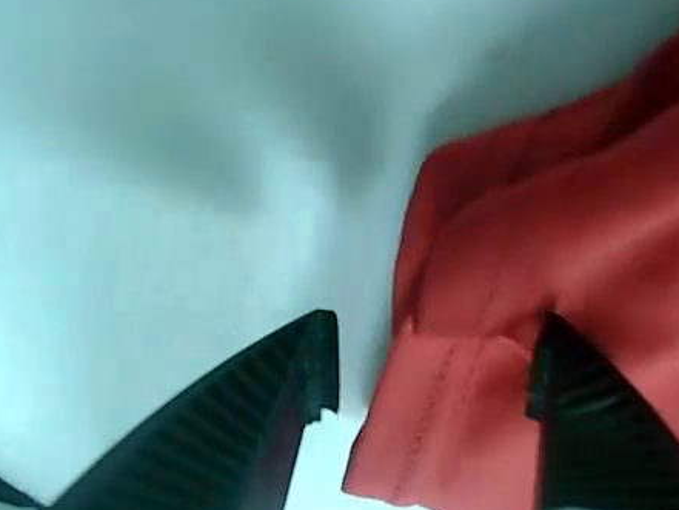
Give me the direct distance from the hem at column 442, row 365 to the spot at pixel column 605, row 80. (Unit: millimeters)
I get 62 mm.
Which is closest to the camera between the spot at pixel column 473, row 393 and the spot at pixel column 605, row 80?
Should be the spot at pixel column 605, row 80.
Find the distance between the hem at column 442, row 365 and the camera. (Unit: millimeters)
139 mm from the camera.
Under 300 mm from the camera, the spot at pixel column 339, row 34? Yes or no?
Yes.
closer one? the spot at pixel column 231, row 145 / the spot at pixel column 28, row 338
The spot at pixel column 231, row 145 is nearer.
Find out if the spot at pixel column 615, row 67 is farther than 50 mm from the camera
Yes or no?
Yes.
Looking at this photo, what's the depth of the spot at pixel column 458, row 250, in millimeters?
128 mm, roughly.
Distance, the spot at pixel column 458, row 250 to the spot at pixel column 231, row 145, in millimeters?
48 mm or so.
